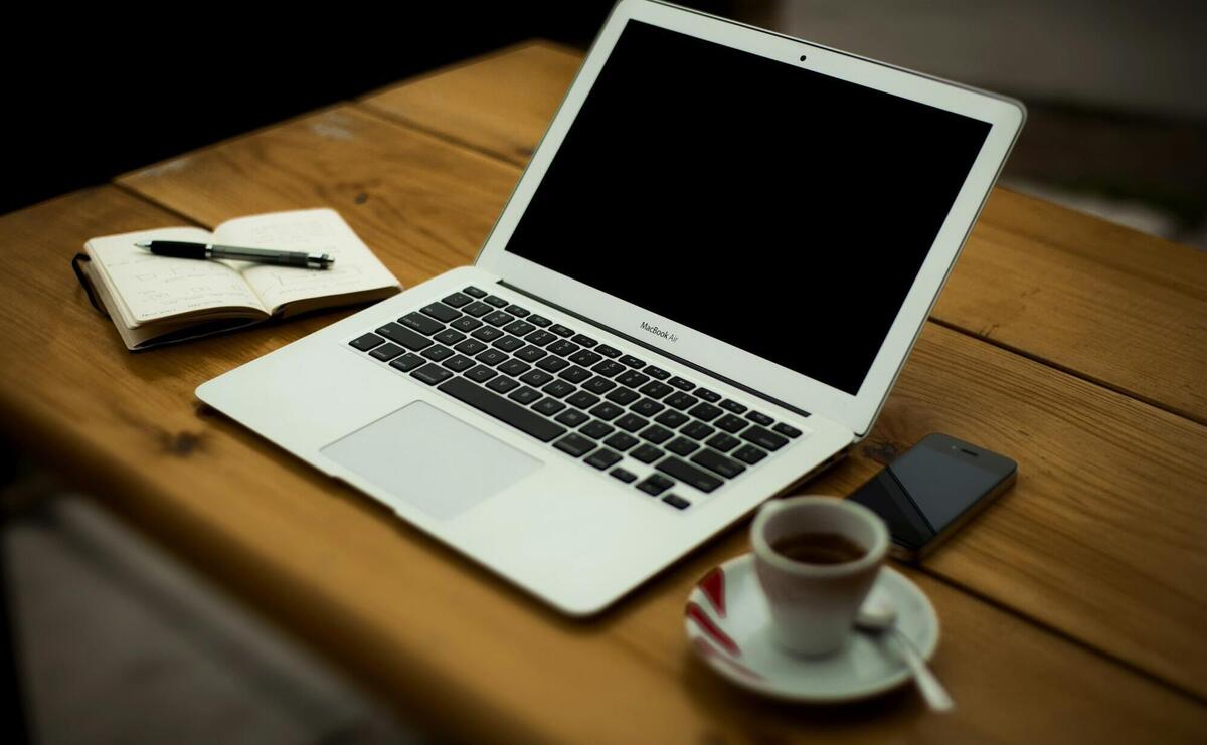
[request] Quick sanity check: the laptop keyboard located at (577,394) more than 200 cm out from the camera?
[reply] no
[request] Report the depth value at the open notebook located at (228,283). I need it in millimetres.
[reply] 1122 mm
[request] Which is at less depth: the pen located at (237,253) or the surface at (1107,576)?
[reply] the surface at (1107,576)
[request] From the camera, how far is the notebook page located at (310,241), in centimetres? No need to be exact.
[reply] 120 cm
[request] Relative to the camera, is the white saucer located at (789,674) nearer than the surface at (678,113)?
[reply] yes
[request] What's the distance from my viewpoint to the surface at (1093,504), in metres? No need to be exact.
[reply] 0.99 m
